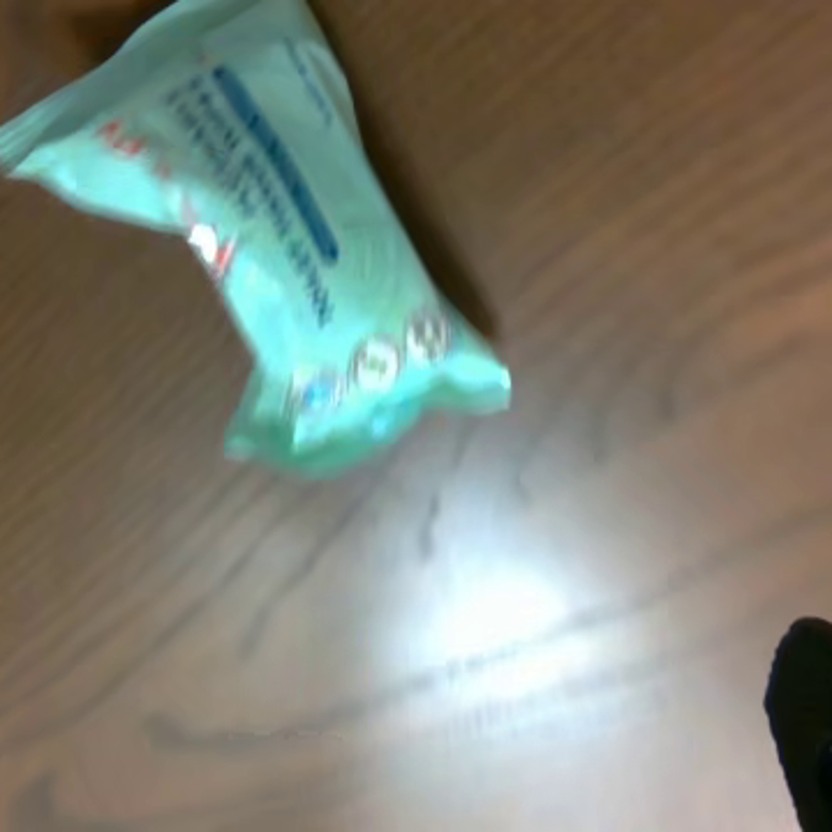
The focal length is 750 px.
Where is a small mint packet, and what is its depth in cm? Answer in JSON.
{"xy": [269, 255], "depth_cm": 16.7}
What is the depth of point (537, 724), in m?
0.270
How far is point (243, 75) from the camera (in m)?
0.167
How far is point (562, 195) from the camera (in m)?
0.203
